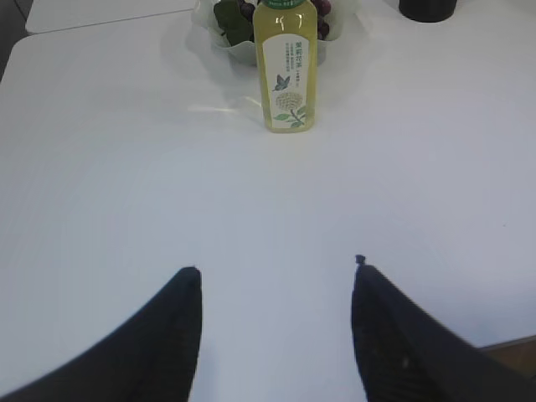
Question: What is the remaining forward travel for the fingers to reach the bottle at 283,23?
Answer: about 0.304 m

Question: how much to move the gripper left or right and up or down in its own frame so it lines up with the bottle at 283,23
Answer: right 0.009 m; up 0.078 m

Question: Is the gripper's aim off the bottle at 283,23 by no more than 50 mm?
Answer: nope

